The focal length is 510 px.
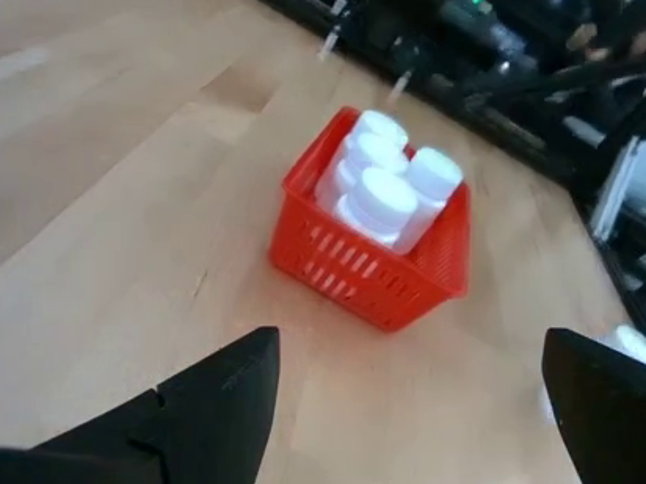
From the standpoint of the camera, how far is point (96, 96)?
1.132ft

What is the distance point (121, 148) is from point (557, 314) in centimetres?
37.9

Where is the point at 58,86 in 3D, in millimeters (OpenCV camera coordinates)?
(-167, -98, 334)

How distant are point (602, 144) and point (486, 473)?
0.611 metres

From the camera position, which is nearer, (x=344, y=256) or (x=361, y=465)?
(x=361, y=465)

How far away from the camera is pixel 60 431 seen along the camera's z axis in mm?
186

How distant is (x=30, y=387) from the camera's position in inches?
7.56

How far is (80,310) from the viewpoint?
0.226 m

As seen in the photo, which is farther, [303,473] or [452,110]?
[452,110]

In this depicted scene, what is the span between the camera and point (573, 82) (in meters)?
0.664

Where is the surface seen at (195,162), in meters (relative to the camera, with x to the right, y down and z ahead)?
(-0.085, -0.053, 0.347)

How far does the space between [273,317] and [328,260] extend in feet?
0.142

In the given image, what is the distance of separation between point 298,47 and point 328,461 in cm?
51.7

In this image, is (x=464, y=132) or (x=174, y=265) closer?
(x=174, y=265)

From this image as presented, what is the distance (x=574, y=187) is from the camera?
2.448 feet

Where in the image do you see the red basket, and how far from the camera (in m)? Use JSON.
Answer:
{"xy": [370, 271], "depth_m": 0.281}

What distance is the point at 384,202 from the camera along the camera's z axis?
0.276 metres

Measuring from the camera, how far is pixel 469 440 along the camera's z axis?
0.279m
